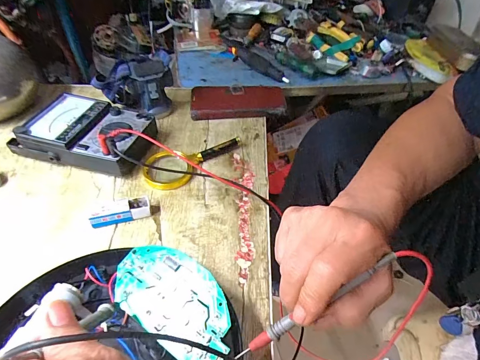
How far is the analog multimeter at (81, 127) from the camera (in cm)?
46.4
